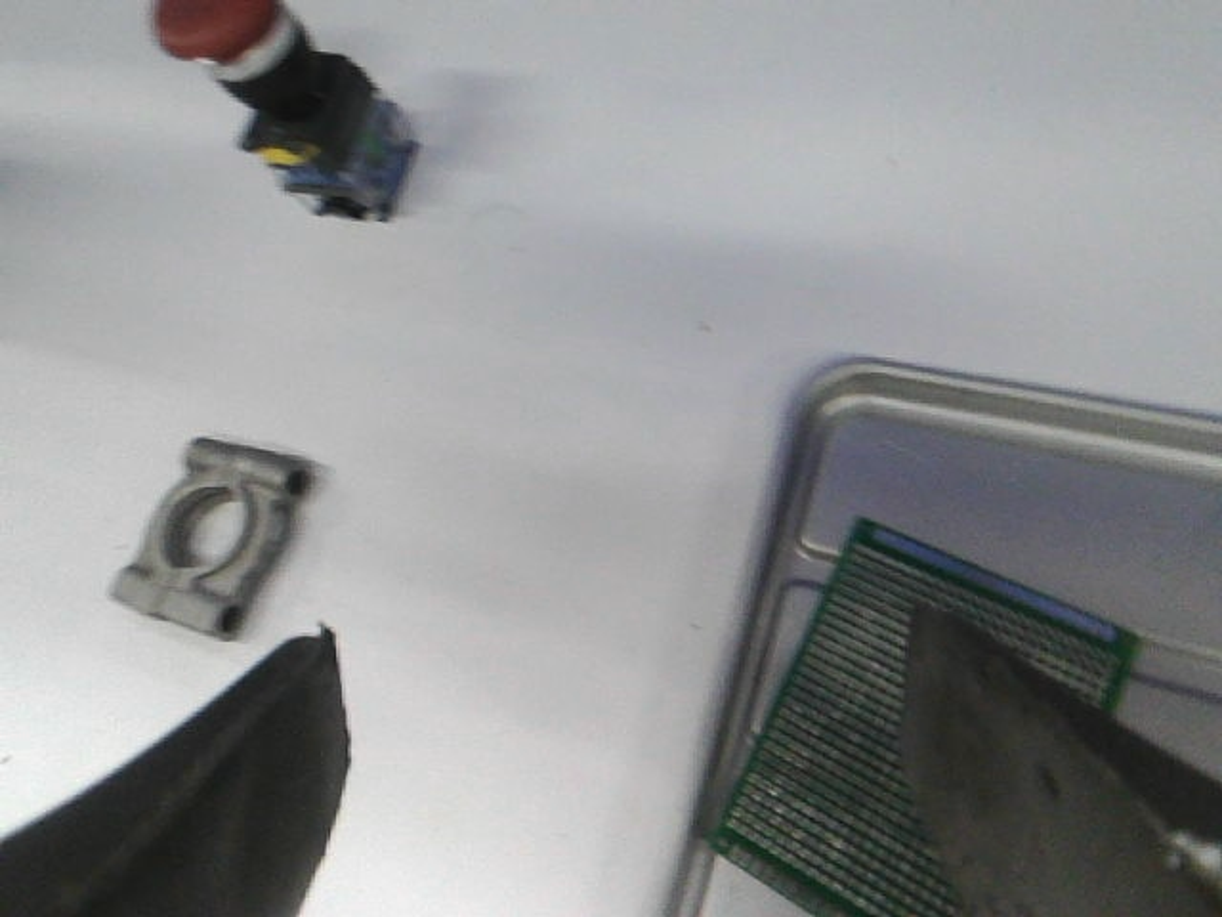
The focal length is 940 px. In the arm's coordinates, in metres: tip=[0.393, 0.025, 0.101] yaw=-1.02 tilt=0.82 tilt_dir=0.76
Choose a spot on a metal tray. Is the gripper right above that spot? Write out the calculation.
Metal tray: pixel (1083, 497)
Spot straight below the gripper: (731, 777)
Offset right in the image ~ 0.083 m
Offset up in the image ~ 0.056 m
Image right, in the arm's axes = (cos(yaw), sin(yaw)) = (cos(-1.02), sin(-1.02)) = (0.523, -0.852)
Image up, in the arm's axes = (-sin(yaw), cos(yaw)) = (0.852, 0.523)
Move = offset right * image right + offset up * image up = 0.083 * (0.523, -0.852) + 0.056 * (0.852, 0.523) = (0.091, -0.041) m
Target = tip + move = (0.393, 0.025) + (0.091, -0.041) = (0.484, -0.016) m
Distance to move = sqrt(0.091**2 + (-0.041)**2) = 0.100 m
Lined up (within 0.02 m)? 0.100 >= 0.02, so no
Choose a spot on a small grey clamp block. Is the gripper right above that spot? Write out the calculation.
Small grey clamp block: pixel (167, 583)
Spot straight below the gripper: (731, 777)
Offset right in the image ~ -0.151 m
Offset up in the image ~ 0.055 m
Image right, in the arm's axes = (cos(yaw), sin(yaw)) = (cos(-1.02), sin(-1.02)) = (0.523, -0.852)
Image up, in the arm's axes = (-sin(yaw), cos(yaw)) = (0.852, 0.523)
Move = offset right * image right + offset up * image up = -0.151 * (0.523, -0.852) + 0.055 * (0.852, 0.523) = (-0.032, 0.157) m
Target = tip + move = (0.393, 0.025) + (-0.032, 0.157) = (0.361, 0.182) m
Distance to move = sqrt((-0.032)**2 + 0.157**2) = 0.160 m
Lined up (within 0.02 m)? 0.160 >= 0.02, so no
